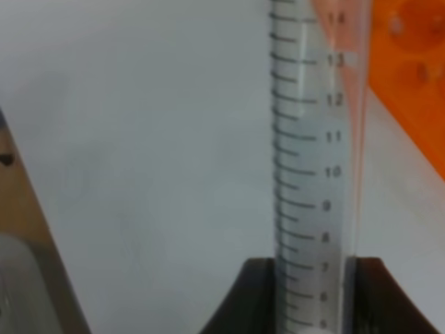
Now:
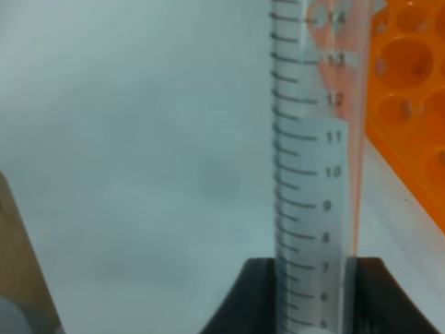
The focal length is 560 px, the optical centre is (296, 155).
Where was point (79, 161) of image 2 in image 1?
[69, 89]
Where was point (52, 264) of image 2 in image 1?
[45, 187]
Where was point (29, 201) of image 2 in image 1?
[21, 128]
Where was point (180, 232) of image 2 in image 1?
[165, 155]
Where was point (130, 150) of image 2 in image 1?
[117, 77]
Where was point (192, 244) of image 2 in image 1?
[177, 165]
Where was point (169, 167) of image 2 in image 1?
[154, 93]
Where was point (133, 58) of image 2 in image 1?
out of view
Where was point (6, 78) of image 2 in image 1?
out of view
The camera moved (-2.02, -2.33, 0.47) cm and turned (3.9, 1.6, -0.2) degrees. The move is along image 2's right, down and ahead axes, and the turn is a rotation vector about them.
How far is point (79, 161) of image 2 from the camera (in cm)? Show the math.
Same point in image 1: (69, 89)
Lens distortion: small
Without the rotation = (69, 89) rotated by (-3.9, -1.6, 0.2) degrees = (52, 126)
Parallax in y = 126 - 161 = -35 px
Pixels from centre = 126 - 155 = -29 px
Depth = (focal length × move down - pixels from centre × move ahead) / parallax = (560 × (-2.33) - (-29) × 0.47) / (-35) = (-1304.8 - (-13.63)) / (-35) = -1291.17 / (-35) = 36.9 cm
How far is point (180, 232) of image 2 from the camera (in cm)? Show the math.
Same point in image 1: (165, 155)
Lens distortion: small
Without the rotation = (165, 155) rotated by (-3.9, -1.6, 0.2) degrees = (148, 193)
Parallax in y = 193 - 232 = -39 px
Pixels from centre = 193 - 155 = 38 px
Depth = (focal length × move down - pixels from centre × move ahead) / parallax = (560 × (-2.33) - 38 × 0.47) / (-39) = (-1304.8 - 17.86) / (-39) = -1322.66 / (-39) = 33.9 cm
